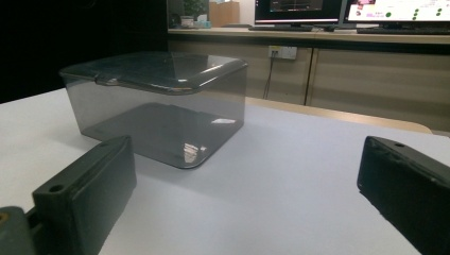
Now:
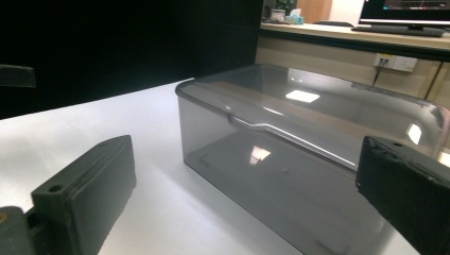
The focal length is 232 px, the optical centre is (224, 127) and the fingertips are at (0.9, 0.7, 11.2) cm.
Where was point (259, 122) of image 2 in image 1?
[114, 77]
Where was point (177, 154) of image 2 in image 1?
[76, 130]
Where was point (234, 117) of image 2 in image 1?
[98, 79]
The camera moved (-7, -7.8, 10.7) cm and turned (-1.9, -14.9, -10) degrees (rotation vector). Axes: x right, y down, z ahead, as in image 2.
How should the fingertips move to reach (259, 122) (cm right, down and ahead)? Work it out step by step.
In image 1: (114, 77)
Lens distortion: small
Corrected for the turn = (114, 77) rotated by (1.9, 14.9, 10) degrees = (190, 61)
Disparity in x = 190 - 259 = -69 px
Pixels from centre = 190 - 224 = -34 px
Depth = (focal length * move right - pixels from centre * move ahead) / disparity = (232 * (-7) - (-34) * 10.7) / (-69) = (-1624 - (-363.8)) / (-69) = -1260.2 / (-69) = 18.3 cm
Right of the camera = (x - centre x) * depth / focal length = (259 - 224) * 18.3 / 232 = 2.8 cm
Down from the camera = (y - centre y) * depth / focal length = (122 - 127) * 18.3 / 232 = -0.4 cm
From the fingertips = (right, down, depth) - fingertips = (2.8, -0.4, 18.3) - (0.9, 0.7, 11.2) = (1.9, -1.1, 7.1) cm
Would closing now pinch that exact spot? no
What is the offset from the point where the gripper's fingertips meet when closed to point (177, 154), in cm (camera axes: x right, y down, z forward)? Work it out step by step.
In image 1: (76, 130)
Lens distortion: small
Corrected for the turn = (76, 130) rotated by (1.9, 14.9, 10) degrees = (152, 104)
Disparity in y = 104 - 154 = -50 px
Pixels from centre = 104 - 127 = -23 px
Depth = (focal length * move down - pixels from centre * move ahead) / disparity = (232 * (-7.8) - (-23) * 10.7) / (-50) = (-1809.6 - (-246.1)) / (-50) = -1563.5 / (-50) = 31.3 cm
Right of the camera = (x - centre x) * depth / focal length = (177 - 224) * 31.3 / 232 = -6.3 cm
Down from the camera = (y - centre y) * depth / focal length = (154 - 127) * 31.3 / 232 = 3.6 cm
From the fingertips = (right, down, depth) - fingertips = (-6.3, 3.6, 31.3) - (0.9, 0.7, 11.2) = (-7.2, 2.9, 20.1) cm
Would closing now pinch that exact spot? no
